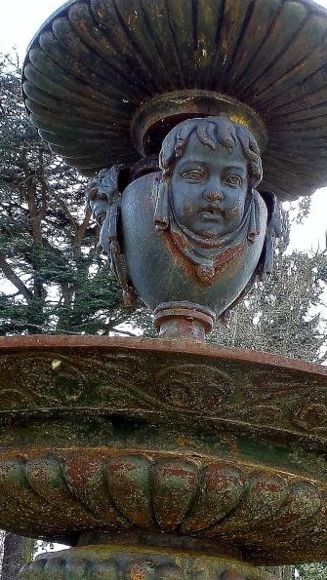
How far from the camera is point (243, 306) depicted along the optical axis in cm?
1914

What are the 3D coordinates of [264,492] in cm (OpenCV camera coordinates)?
(29, 58, 224)

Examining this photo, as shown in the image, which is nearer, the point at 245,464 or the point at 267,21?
the point at 245,464

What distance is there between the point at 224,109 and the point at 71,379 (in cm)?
154

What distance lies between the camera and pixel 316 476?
7.96ft

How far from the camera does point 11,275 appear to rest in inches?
786

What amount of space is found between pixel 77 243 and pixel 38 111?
55.9 feet

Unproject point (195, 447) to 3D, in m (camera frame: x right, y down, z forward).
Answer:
(0.09, 0.45, 2.28)

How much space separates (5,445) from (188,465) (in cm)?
63

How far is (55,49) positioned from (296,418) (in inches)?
69.7

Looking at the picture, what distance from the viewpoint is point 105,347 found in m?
1.95

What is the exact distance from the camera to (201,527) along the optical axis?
235 centimetres

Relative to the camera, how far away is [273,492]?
7.39 ft

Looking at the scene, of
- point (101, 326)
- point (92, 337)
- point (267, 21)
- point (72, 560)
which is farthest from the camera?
point (101, 326)

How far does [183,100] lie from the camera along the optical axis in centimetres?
326

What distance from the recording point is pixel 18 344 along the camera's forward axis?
2010 millimetres

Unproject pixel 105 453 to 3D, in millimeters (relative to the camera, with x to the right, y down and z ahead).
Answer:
(-162, 461, 2234)

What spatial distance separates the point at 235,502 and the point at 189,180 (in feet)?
4.05

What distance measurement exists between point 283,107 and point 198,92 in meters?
0.36

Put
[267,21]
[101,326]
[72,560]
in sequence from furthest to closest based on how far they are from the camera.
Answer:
[101,326], [267,21], [72,560]

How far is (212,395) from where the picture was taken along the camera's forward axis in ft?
6.93

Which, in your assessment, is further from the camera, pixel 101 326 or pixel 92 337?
pixel 101 326
